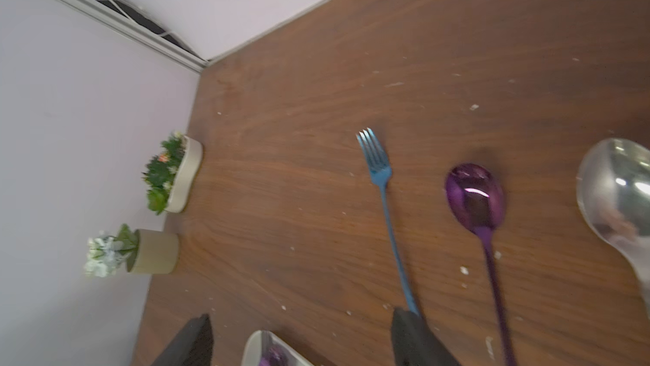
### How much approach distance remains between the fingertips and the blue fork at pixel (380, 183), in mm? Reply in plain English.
199 mm forward.

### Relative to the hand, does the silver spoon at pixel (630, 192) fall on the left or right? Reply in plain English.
For the silver spoon at pixel (630, 192), it's right.

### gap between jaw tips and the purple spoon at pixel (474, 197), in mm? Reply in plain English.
It measures 192 mm.

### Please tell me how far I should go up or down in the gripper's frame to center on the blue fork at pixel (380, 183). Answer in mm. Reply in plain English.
Move the gripper 62 mm down.

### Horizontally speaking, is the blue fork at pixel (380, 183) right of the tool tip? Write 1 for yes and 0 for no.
1

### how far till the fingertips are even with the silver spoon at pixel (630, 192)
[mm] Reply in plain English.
79 mm more.

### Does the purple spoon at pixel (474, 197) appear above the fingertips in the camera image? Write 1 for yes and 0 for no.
1.

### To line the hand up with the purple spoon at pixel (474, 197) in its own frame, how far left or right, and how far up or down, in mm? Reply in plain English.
Go 141 mm right and 31 mm down.

